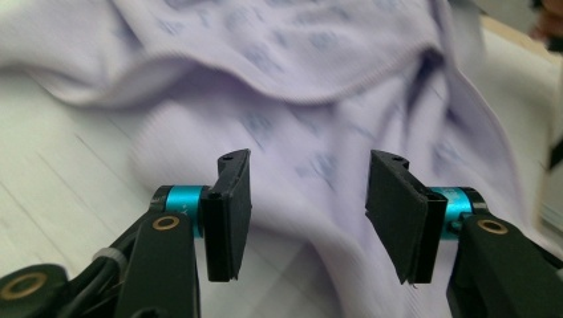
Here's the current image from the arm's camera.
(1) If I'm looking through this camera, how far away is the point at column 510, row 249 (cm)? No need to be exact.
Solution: approx. 6 centimeters
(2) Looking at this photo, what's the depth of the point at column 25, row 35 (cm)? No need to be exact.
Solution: approx. 17 centimeters
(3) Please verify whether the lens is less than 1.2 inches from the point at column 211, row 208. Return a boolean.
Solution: false
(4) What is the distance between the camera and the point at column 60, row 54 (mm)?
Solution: approx. 173 millimeters
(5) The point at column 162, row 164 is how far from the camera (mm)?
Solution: approx. 139 millimeters
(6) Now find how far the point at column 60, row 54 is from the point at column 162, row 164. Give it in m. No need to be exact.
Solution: approx. 0.11 meters
